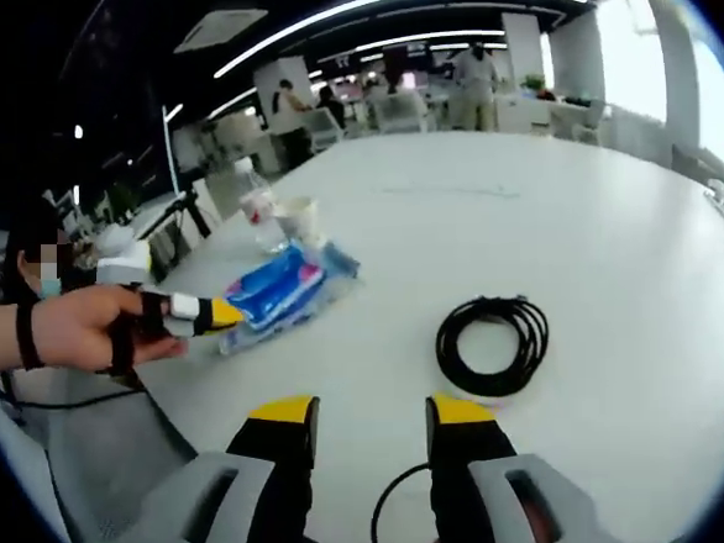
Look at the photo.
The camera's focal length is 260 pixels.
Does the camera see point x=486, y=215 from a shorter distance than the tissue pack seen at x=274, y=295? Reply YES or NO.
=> NO
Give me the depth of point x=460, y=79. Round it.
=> Depth: 192 centimetres.
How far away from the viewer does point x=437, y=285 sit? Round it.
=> 31 centimetres, roughly.
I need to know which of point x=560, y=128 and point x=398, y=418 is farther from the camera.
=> It would be point x=560, y=128.
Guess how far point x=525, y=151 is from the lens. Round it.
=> 62 centimetres or so.
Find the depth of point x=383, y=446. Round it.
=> Approximately 18 centimetres.
